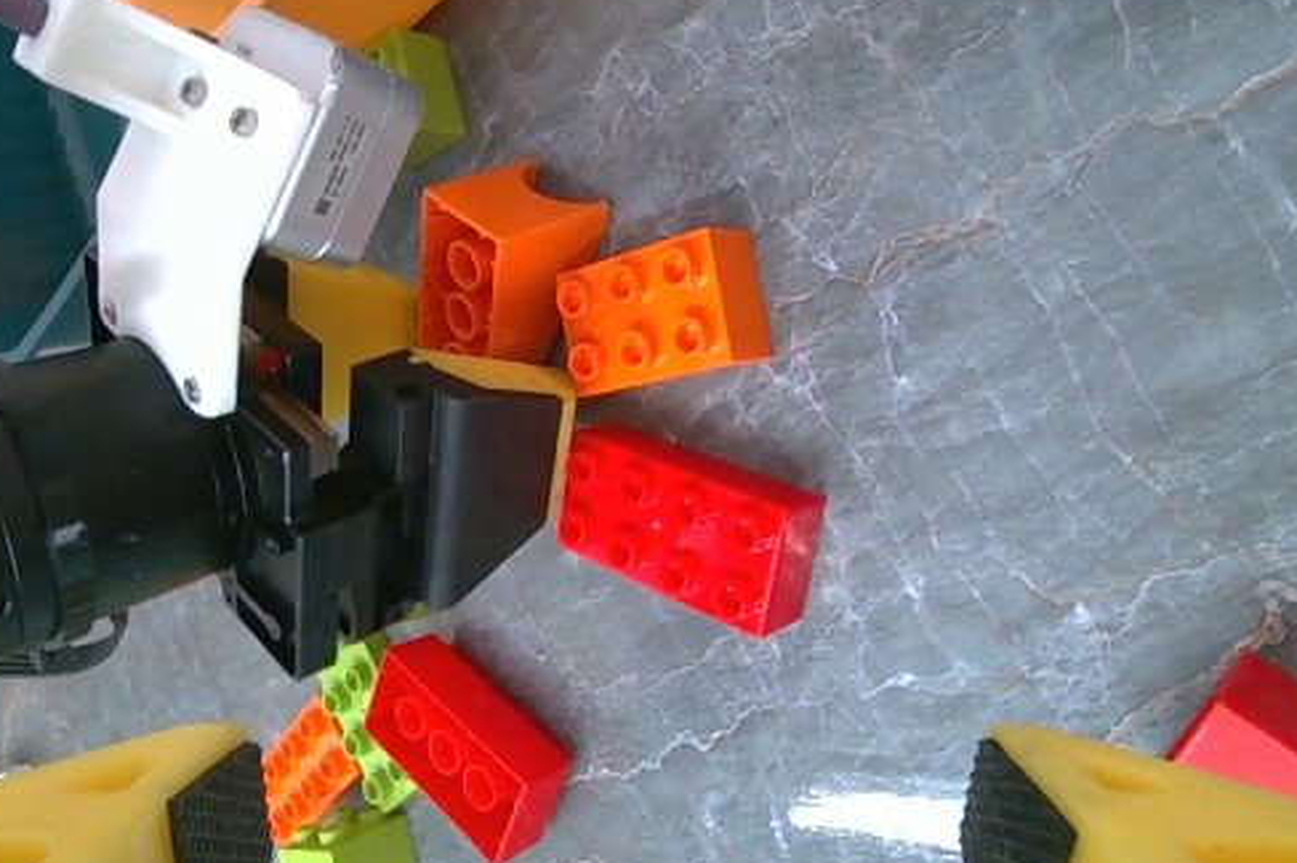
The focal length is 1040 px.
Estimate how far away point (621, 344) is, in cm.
25.2
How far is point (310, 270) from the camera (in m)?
0.267
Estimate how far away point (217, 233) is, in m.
0.197
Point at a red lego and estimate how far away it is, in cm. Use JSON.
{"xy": [1271, 733], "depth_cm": 16.3}
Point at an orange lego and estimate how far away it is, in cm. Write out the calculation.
Location: (667, 310)
Opposite edges: (565, 329), (761, 289)
Apparent size = sqrt((761 - 565)^2 + (329 - 289)^2) = 200 px
Real size ≈ 5.1 cm
Depth = focal length * real size / apparent size = 1040 * 5.1 / 200 = 26.5 cm
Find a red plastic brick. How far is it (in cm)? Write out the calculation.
Location: (720, 536)
Opposite edges: (569, 488), (807, 572)
Apparent size = sqrt((807 - 569)^2 + (572 - 488)^2) = 252 px
Real size ≈ 6.4 cm
Depth = focal length * real size / apparent size = 1040 * 6.4 / 252 = 26.4 cm
